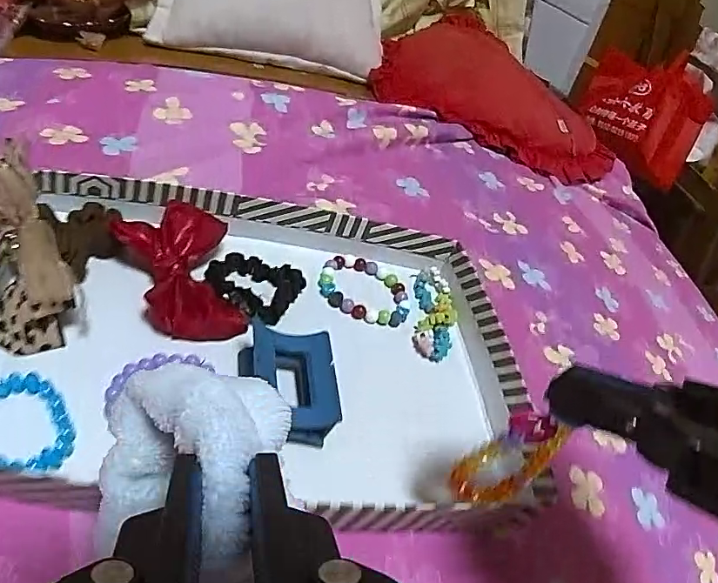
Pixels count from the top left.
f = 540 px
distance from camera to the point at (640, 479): 14.7 in
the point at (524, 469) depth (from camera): 10.0 in
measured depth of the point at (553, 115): 31.6 in
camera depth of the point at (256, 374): 10.7 in
